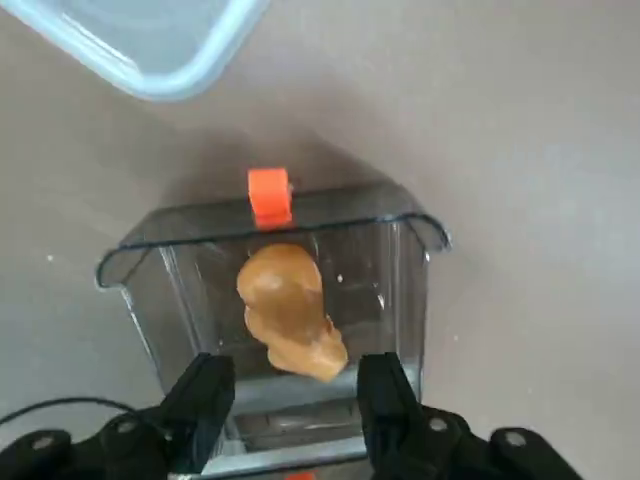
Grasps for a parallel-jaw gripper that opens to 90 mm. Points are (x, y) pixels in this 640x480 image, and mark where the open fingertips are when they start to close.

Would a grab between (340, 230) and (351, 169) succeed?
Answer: Yes

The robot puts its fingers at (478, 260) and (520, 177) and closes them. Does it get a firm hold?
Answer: No

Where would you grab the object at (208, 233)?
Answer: [[267, 102], [269, 254]]

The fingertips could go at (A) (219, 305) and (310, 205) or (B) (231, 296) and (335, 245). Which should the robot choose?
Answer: B

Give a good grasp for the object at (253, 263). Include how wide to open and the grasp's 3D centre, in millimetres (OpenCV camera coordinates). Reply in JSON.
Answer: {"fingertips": [[236, 310], [347, 280]], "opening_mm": 58, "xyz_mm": [-16, 26, 194]}

